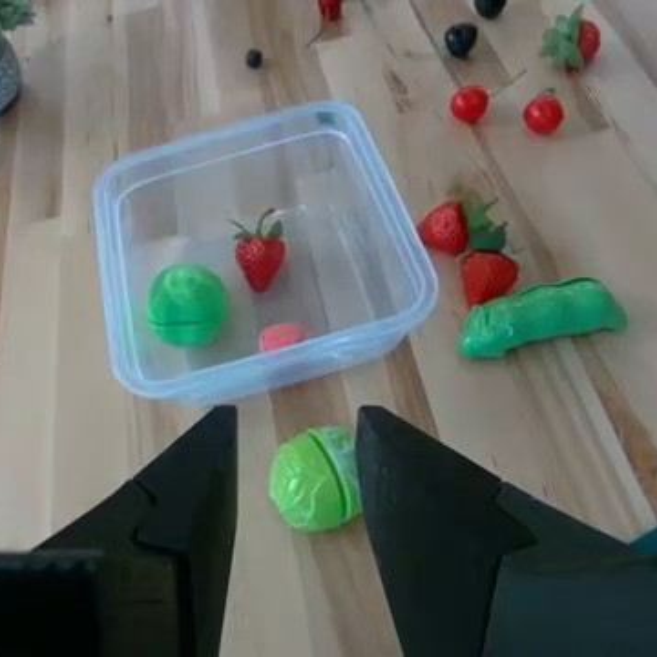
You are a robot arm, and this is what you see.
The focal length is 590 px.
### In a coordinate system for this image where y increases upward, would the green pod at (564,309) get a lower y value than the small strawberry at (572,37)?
yes

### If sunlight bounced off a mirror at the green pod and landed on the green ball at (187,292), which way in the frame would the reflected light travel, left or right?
left

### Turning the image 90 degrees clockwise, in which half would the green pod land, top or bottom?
bottom

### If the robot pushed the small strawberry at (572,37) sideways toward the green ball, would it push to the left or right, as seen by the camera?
left

